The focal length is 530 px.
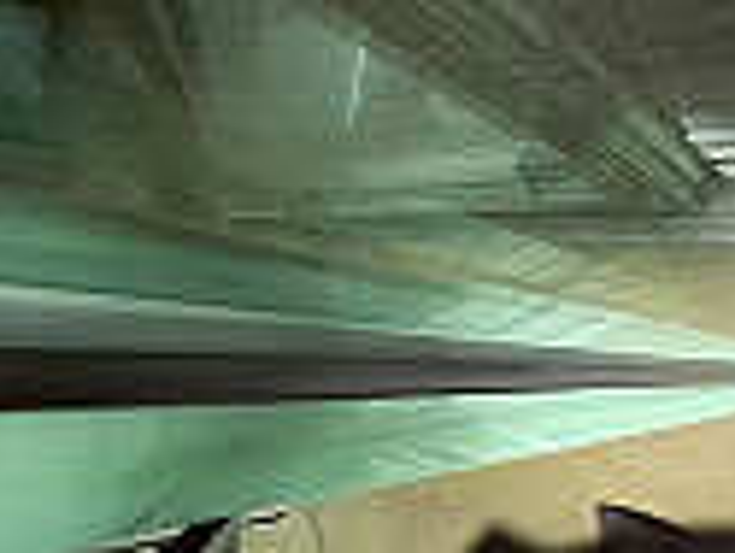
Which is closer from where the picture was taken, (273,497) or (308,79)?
(308,79)

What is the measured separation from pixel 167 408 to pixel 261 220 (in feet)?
0.190

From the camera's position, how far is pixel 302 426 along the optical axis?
6.48 inches

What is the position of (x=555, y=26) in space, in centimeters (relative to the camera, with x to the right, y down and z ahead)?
(3.8, -5.1, 10.9)

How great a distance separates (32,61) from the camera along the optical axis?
0.298 feet

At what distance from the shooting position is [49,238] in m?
0.128

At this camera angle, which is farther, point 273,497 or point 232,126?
point 273,497

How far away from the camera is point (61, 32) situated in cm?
8.8

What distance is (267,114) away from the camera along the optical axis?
0.395ft

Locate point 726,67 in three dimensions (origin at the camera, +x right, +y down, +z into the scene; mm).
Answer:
(78, -46, 119)

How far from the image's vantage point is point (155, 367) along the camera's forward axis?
0.464ft

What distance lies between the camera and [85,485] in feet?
0.392

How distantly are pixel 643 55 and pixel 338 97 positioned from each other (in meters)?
0.067

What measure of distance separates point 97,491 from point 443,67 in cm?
12.5

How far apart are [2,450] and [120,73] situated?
3.21 inches

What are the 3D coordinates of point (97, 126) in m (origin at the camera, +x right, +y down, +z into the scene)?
(-0.057, -0.032, 0.109)

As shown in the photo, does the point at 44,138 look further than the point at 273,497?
No

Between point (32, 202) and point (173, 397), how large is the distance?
5.8 cm

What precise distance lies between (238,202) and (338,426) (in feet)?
0.255

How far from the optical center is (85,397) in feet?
0.403

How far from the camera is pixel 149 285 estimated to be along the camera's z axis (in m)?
0.147
